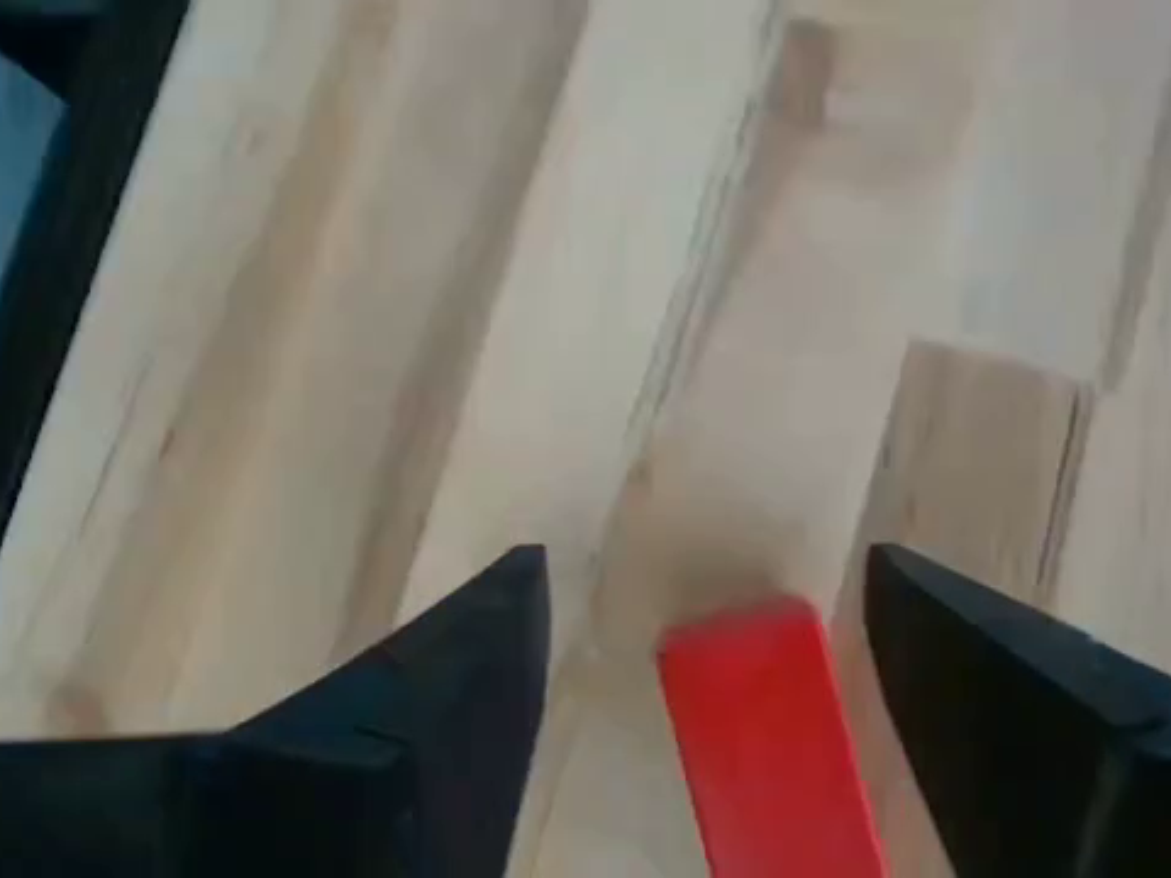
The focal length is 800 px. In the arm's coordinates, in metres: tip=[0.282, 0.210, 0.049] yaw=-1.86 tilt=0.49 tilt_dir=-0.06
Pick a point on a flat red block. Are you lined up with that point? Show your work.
Flat red block: pixel (762, 730)
Going straight down, the gripper lands at: (726, 563)
Offset right in the picture ≈ 0.006 m
Offset up in the picture ≈ -0.024 m
Picture right, in the arm's axes = (cos(yaw), sin(yaw)) = (cos(-1.86), sin(-1.86)) = (-0.285, -0.958)
Picture up, in the arm's axes = (-sin(yaw), cos(yaw)) = (0.958, -0.285)
Move = offset right * picture right + offset up * picture up = 0.006 * (-0.285, -0.958) + (-0.024) * (0.958, -0.285) = (-0.025, 0.001) m
New position = tip + move = (0.282, 0.210) + (-0.025, 0.001) = (0.257, 0.211) m
Length of the move = sqrt((-0.025)^2 + 0.001^2) = 0.025 m
Lined up (within 0.02 m)? 0.025 >= 0.02, so no
